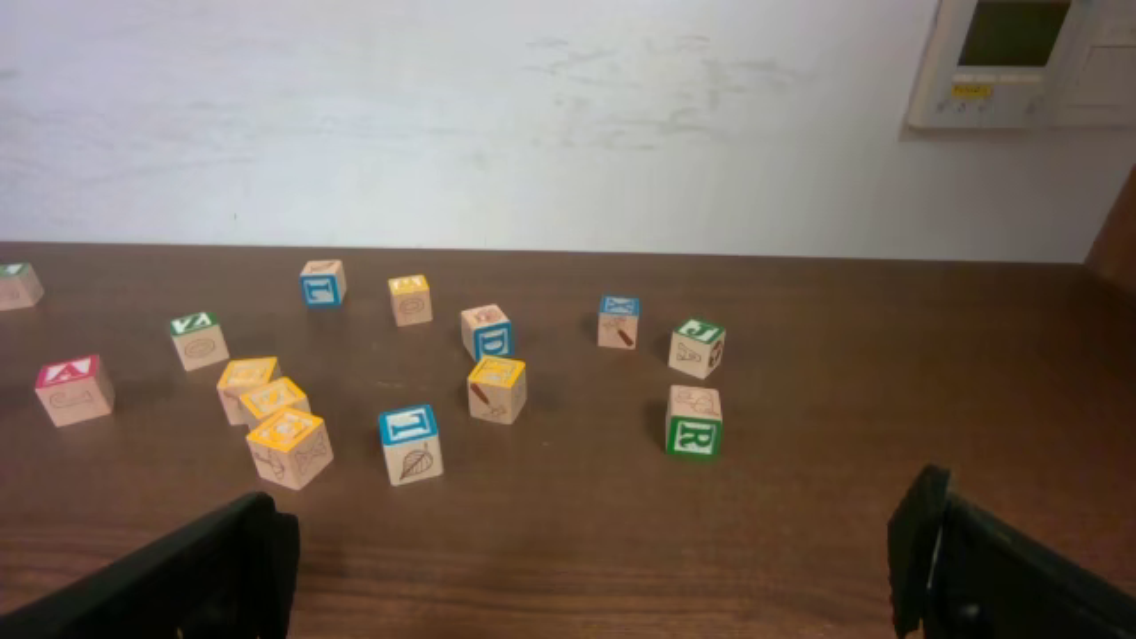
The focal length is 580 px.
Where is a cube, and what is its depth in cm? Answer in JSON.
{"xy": [290, 444], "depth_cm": 31.4}
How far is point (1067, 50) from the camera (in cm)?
52.0
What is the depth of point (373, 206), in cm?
61.0
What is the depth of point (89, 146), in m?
0.58
